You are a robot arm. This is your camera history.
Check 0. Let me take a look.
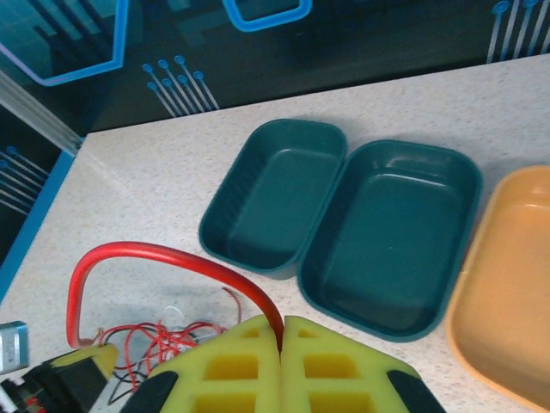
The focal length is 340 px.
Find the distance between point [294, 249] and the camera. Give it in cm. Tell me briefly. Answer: Maybe 48.3 centimeters.
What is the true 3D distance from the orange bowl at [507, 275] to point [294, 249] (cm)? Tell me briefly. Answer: Straight line: 25.9 centimeters.
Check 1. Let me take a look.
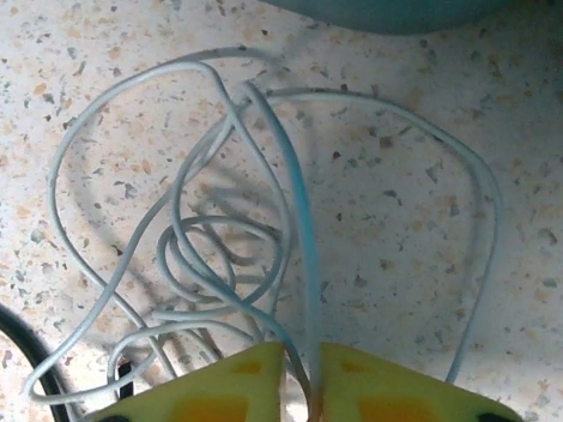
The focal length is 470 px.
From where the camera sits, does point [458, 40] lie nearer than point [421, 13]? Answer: No
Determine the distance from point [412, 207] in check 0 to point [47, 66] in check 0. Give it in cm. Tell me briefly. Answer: 73.8 centimeters or so.
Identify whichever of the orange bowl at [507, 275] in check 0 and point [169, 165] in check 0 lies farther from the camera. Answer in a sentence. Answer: Point [169, 165] in check 0, it's more distant.
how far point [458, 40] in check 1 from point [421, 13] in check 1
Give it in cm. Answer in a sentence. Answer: It comes to 3.2 centimeters.
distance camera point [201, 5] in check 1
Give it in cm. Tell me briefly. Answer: 10.8 centimeters, roughly.
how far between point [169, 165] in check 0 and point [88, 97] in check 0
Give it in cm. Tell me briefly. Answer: 26.2 centimeters or so.
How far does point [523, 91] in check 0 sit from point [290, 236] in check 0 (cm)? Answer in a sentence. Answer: That's roughly 40.5 centimeters.
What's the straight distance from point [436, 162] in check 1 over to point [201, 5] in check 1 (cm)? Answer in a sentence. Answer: That's roughly 6.5 centimeters.
